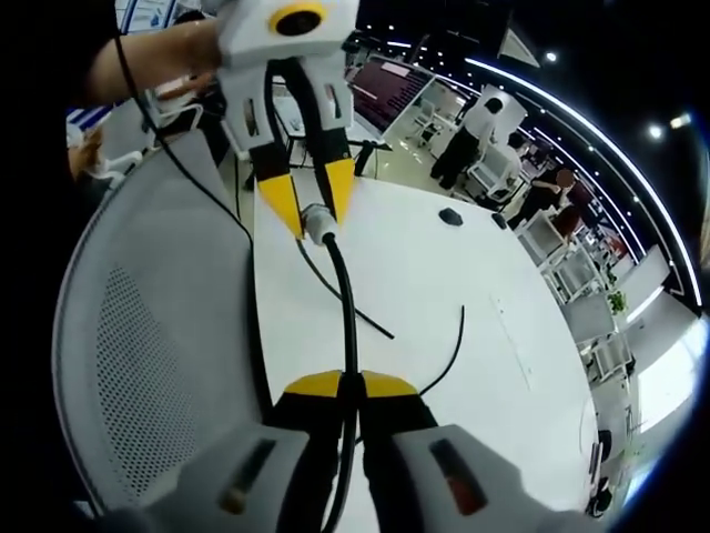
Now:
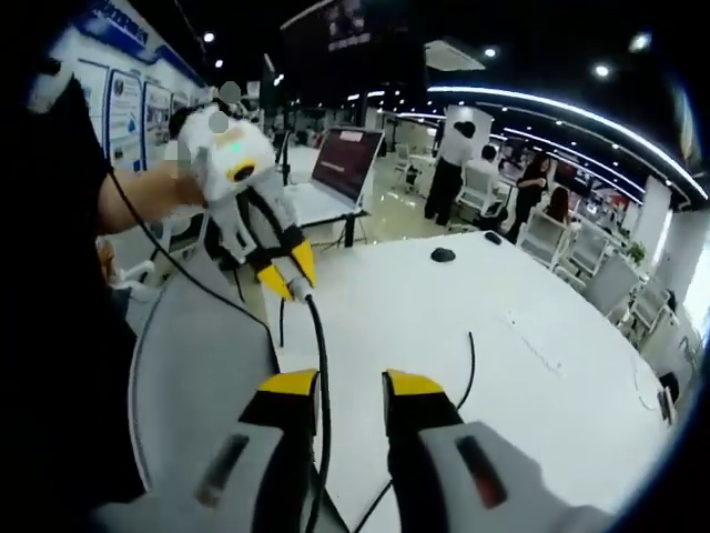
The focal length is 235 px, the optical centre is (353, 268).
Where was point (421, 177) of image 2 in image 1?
[437, 137]
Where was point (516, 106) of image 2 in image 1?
[554, 113]
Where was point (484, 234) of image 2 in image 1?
[491, 214]
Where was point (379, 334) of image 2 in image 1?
[374, 280]
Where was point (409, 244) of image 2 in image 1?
[420, 194]
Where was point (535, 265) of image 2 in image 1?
[530, 264]
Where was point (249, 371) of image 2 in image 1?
[222, 293]
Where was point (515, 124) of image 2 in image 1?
[546, 129]
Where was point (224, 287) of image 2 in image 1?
[217, 185]
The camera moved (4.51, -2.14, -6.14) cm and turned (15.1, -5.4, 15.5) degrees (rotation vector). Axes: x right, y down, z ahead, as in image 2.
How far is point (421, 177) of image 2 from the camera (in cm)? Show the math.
In image 1: (437, 137)
Lens distortion: too large to triangulate
Depth by eye ~ 401.0 cm
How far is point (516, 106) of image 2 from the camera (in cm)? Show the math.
In image 1: (554, 113)
Lens distortion: too large to triangulate
Depth by eye ~ 300.2 cm
